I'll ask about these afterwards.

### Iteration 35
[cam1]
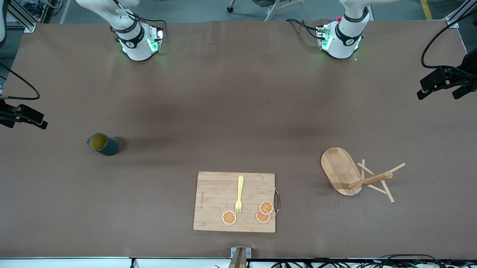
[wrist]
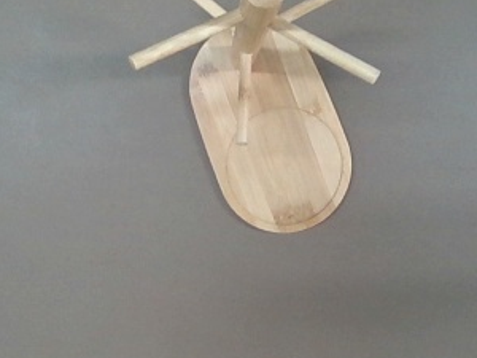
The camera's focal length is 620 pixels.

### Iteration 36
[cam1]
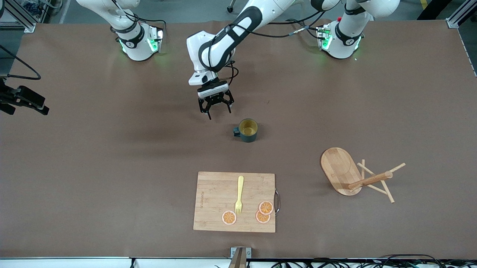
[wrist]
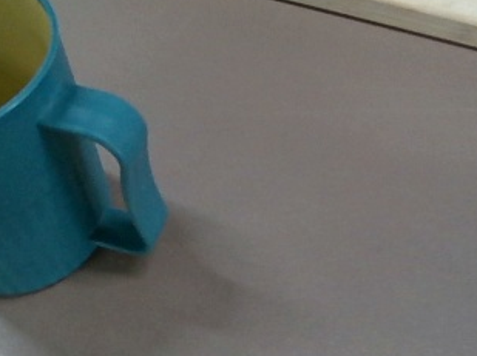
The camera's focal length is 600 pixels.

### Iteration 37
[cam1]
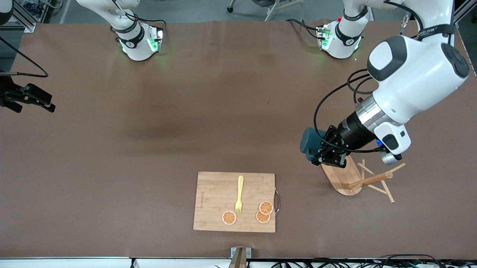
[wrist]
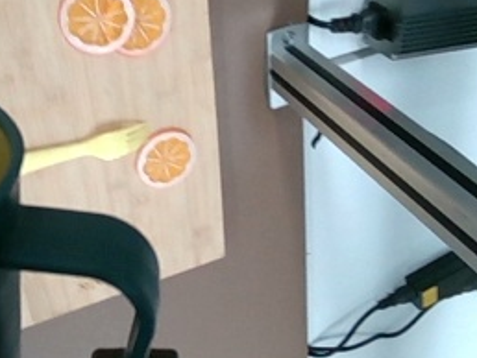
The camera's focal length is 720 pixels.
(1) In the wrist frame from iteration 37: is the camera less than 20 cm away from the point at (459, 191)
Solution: no
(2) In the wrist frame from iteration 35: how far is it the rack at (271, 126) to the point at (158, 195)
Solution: They're about 13.6 cm apart.
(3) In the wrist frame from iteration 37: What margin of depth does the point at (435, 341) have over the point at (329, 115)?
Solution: Approximately 48.4 cm.
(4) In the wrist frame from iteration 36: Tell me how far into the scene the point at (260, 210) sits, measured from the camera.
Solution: Roughly 26.1 cm from the viewpoint.
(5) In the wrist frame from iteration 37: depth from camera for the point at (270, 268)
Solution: Maybe 81.1 cm.
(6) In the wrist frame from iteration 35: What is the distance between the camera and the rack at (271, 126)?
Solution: That's 63.1 cm.
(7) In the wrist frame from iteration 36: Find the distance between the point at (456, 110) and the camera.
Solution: The depth is 29.1 cm.
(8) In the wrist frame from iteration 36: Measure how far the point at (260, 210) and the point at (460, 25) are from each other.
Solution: Looks like 15.0 cm.
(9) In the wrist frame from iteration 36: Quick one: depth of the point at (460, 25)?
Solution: Roughly 31.0 cm.
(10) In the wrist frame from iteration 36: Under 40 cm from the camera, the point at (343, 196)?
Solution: yes
